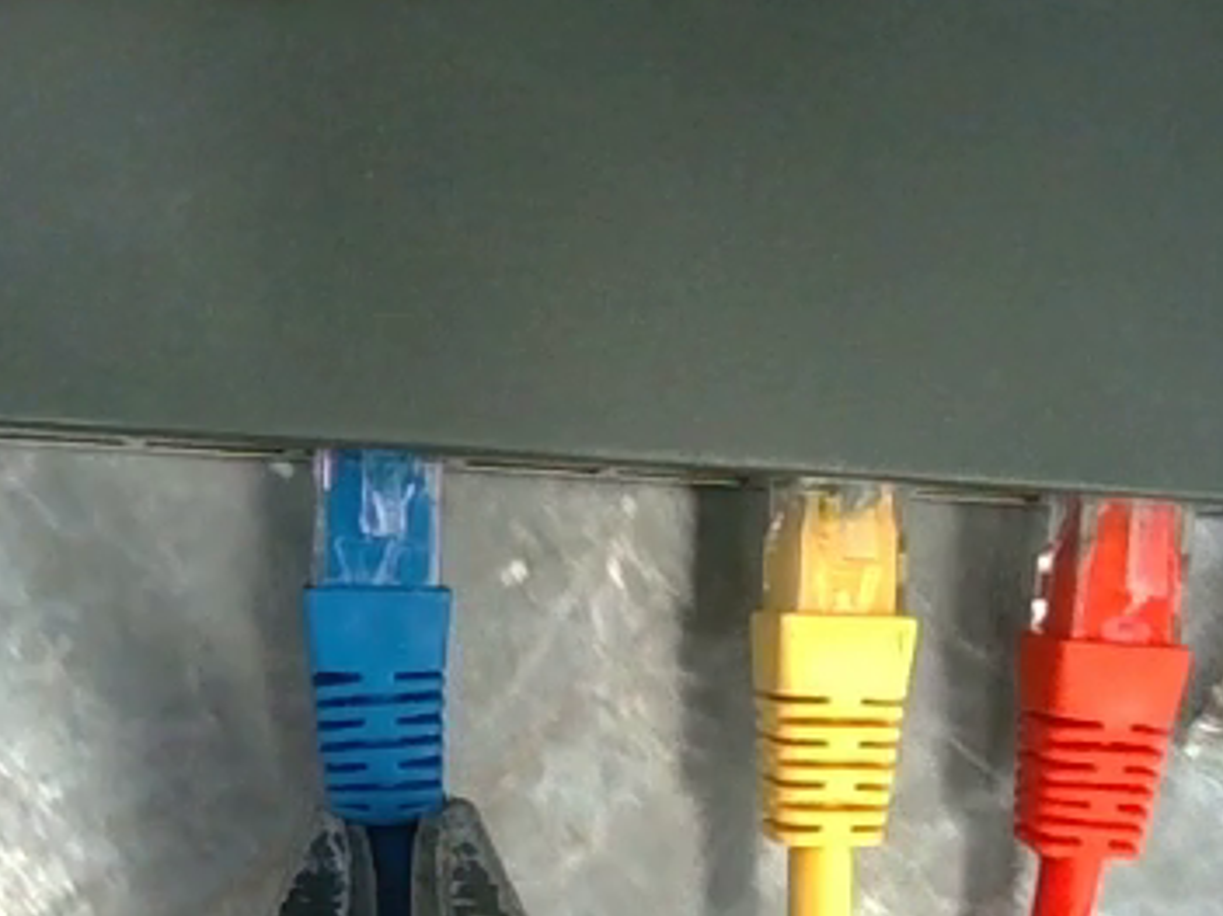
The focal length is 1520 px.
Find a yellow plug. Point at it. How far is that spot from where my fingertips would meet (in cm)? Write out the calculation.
Where the fingertips would meet: pixel (404, 837), depth ≈ 14.9 cm
Yellow plug: pixel (827, 628), depth ≈ 13.7 cm
Ahead = object depth - fingertip depth = 13.7 - 14.9 = -1.2 cm
Right of the fingertips ≈ 3.9 cm
Down from the fingertips ≈ -2.0 cm
Distance = √(ahead² + right² + down²) = √((-1.2)² + 3.9² + (-2.0)²) = 4.5 cm
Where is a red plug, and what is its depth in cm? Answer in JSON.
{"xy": [1102, 660], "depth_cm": 14.1}
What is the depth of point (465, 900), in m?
0.114
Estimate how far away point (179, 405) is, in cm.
12.5
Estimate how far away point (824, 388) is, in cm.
13.0
